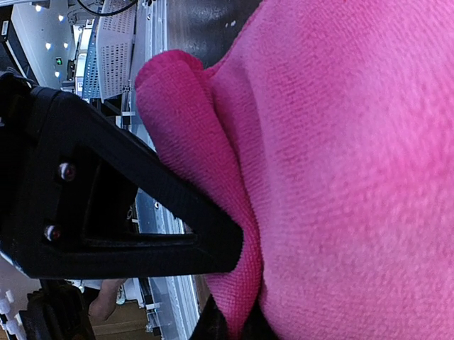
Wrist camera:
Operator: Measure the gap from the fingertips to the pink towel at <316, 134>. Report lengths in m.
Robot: Around 0.078 m to the pink towel at <316, 134>.
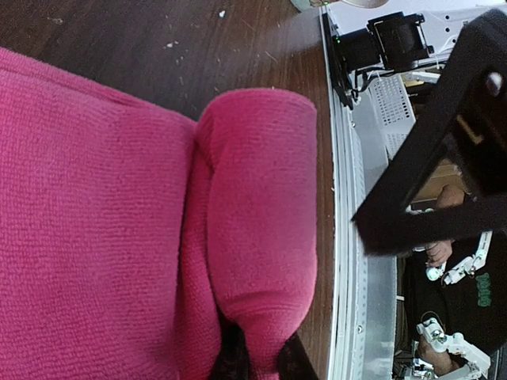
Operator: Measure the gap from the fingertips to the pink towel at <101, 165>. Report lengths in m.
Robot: Around 0.081 m to the pink towel at <101, 165>.
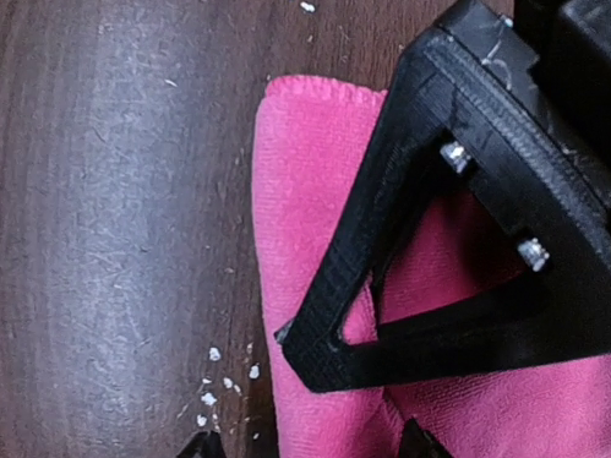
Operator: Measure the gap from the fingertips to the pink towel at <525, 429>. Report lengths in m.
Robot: Around 0.079 m to the pink towel at <525, 429>.
